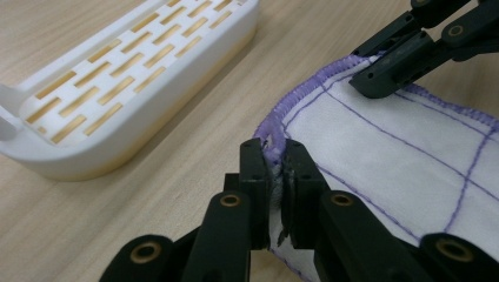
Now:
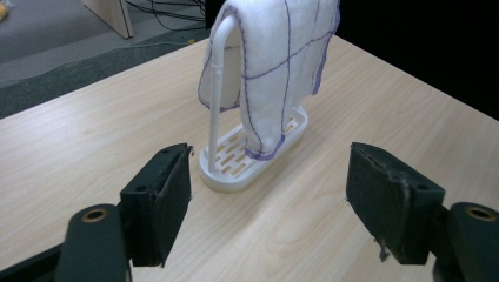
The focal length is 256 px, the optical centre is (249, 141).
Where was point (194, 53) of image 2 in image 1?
out of view
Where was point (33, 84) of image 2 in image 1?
out of view
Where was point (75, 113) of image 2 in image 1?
out of view
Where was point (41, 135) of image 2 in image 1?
out of view
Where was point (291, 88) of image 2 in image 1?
out of view
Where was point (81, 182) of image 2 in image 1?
out of view
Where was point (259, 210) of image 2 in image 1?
[163, 208]
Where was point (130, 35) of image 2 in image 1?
out of view
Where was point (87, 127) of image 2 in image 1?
out of view
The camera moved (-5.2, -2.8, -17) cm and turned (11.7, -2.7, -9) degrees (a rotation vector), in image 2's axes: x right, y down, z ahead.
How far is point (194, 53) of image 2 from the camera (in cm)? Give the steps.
Same point in image 1: out of view, so can't triangulate
Depth ≈ 45.4 cm
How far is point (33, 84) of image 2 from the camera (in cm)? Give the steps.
Same point in image 1: out of view, so can't triangulate
Depth ≈ 122.4 cm
